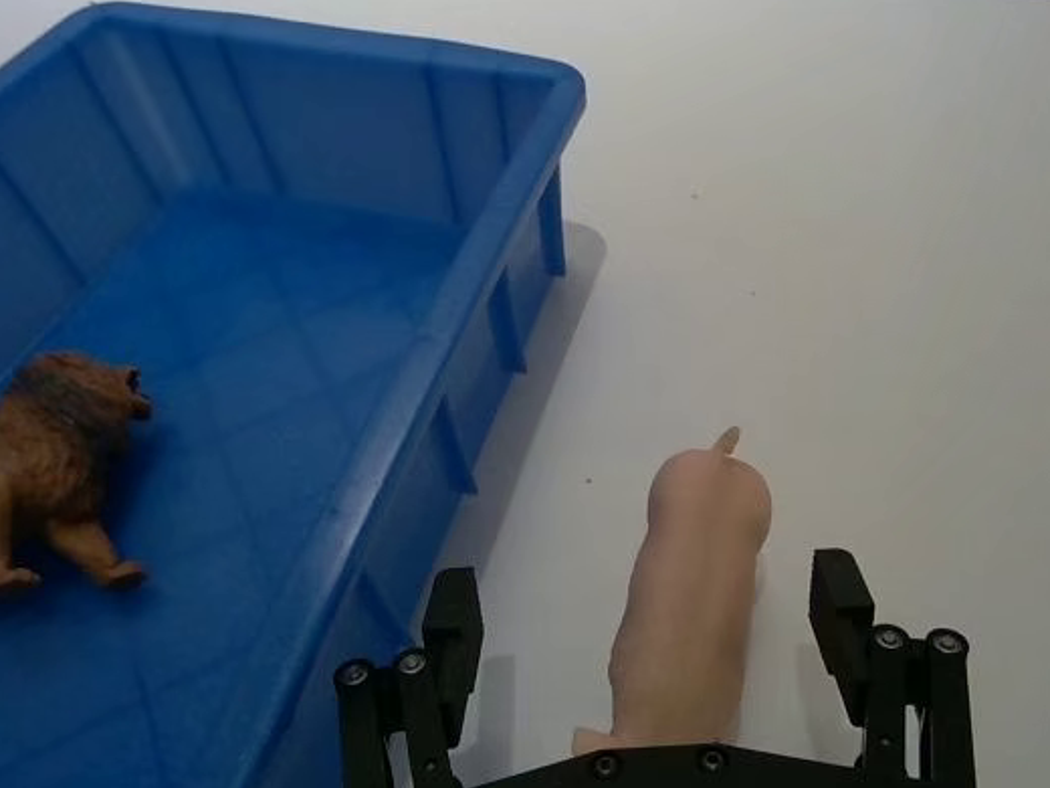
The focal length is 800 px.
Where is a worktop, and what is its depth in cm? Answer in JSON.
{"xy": [950, 257], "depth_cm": 30.5}
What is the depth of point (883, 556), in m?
0.228
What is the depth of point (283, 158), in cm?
29.5
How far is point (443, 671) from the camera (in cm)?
14.9
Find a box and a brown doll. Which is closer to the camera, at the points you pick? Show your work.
Box: pixel (528, 85), depth ~ 24.8 cm
Brown doll: pixel (51, 461), depth ~ 20.2 cm
Depths: 20.2 < 24.8
Answer: brown doll
